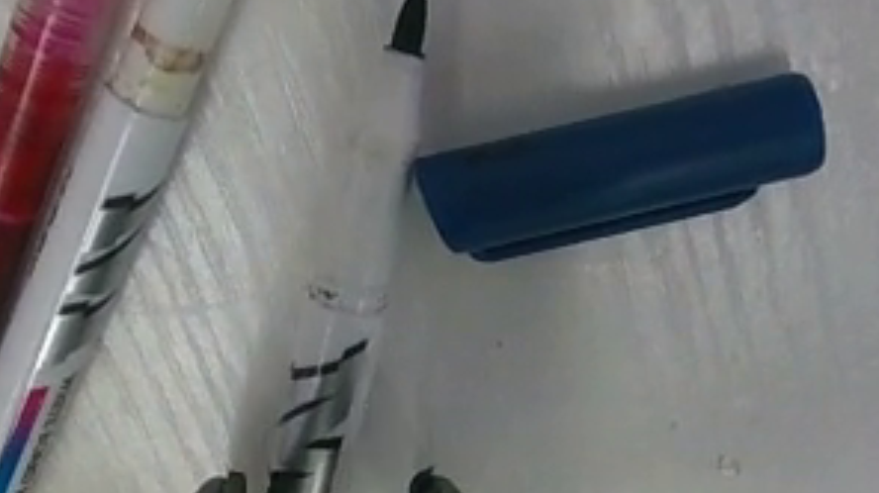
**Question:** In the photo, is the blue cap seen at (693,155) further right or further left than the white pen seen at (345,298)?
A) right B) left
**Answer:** A

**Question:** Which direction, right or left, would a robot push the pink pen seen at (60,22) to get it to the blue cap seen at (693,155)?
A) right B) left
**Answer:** A

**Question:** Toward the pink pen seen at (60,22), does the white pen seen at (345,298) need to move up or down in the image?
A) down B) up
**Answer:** B

